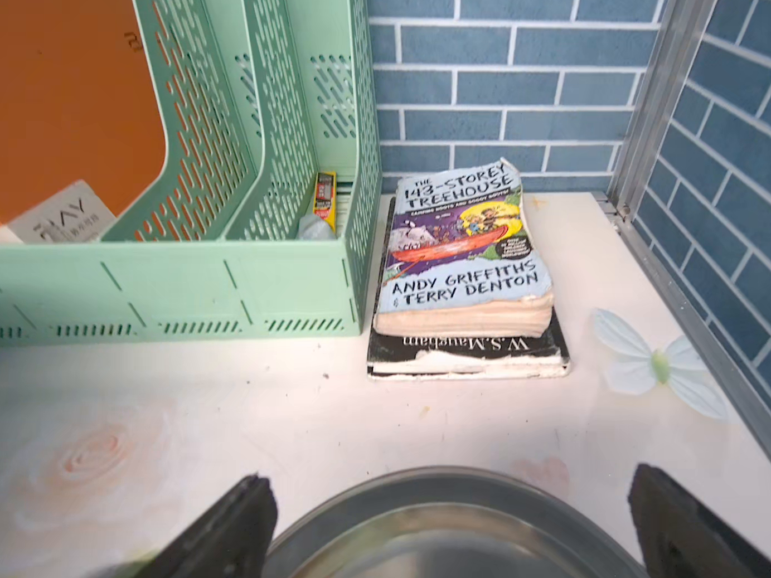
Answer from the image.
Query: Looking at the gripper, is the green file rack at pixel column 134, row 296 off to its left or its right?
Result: left
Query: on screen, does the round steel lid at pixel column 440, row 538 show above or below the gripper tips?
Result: below
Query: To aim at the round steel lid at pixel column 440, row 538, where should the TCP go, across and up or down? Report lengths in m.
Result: left: 0.002m, then down: 0.127m
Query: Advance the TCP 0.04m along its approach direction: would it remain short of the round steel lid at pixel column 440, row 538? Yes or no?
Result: yes
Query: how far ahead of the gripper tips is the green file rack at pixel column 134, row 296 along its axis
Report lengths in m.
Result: 0.185m
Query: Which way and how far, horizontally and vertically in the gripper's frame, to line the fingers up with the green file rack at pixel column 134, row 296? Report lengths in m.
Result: left: 0.238m, then down: 0.056m
